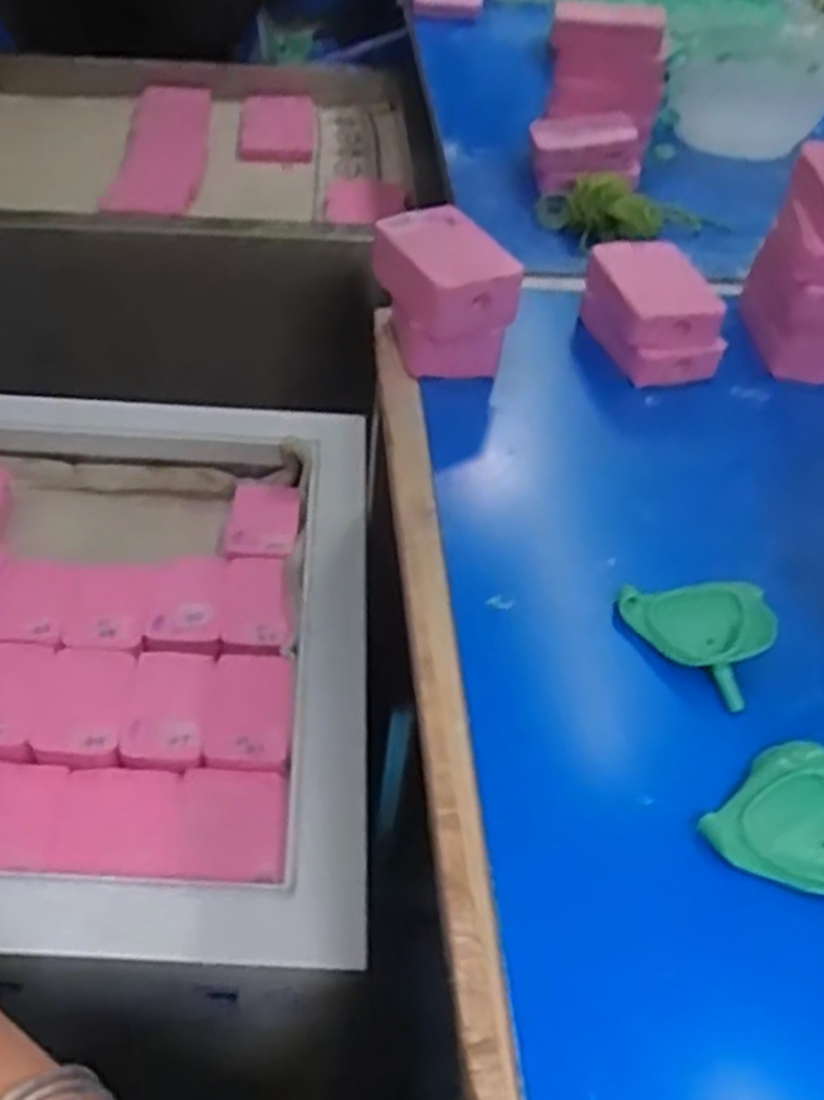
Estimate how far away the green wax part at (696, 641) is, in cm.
34.9
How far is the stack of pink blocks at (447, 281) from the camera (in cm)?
46.8
